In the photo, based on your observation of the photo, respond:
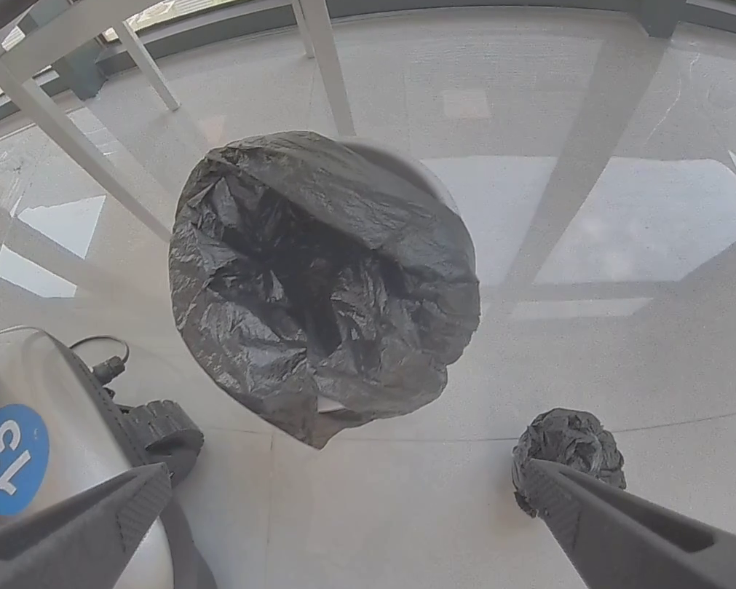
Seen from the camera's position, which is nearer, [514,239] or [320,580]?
[320,580]

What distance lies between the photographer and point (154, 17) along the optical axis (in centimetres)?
77.1

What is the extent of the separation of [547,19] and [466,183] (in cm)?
53.7

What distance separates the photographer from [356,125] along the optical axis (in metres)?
0.618

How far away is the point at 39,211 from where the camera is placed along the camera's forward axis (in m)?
0.671

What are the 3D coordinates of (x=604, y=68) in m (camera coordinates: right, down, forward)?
(0.476, -0.441, 0.601)

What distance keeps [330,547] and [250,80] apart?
847 millimetres

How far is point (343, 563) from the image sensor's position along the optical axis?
1.213 ft

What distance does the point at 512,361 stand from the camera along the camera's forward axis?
43.7 cm

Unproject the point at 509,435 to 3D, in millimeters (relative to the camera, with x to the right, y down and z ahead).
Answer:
(164, 161, 406)

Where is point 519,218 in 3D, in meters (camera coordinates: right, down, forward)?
(0.215, -0.106, 0.506)

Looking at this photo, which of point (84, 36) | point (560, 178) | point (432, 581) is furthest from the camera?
point (560, 178)

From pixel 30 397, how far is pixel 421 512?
0.409 metres

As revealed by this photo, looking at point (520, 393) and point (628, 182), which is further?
point (628, 182)

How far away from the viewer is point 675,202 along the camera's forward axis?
0.478 meters

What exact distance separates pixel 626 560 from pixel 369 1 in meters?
0.977

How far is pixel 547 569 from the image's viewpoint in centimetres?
33.8

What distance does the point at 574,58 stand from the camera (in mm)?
619

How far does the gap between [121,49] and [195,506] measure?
1.108 meters

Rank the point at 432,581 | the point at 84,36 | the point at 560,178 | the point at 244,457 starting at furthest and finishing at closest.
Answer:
the point at 560,178 > the point at 244,457 > the point at 432,581 > the point at 84,36

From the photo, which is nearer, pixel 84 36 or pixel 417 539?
pixel 84 36

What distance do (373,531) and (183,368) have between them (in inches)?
13.00

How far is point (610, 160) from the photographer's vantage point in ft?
1.709
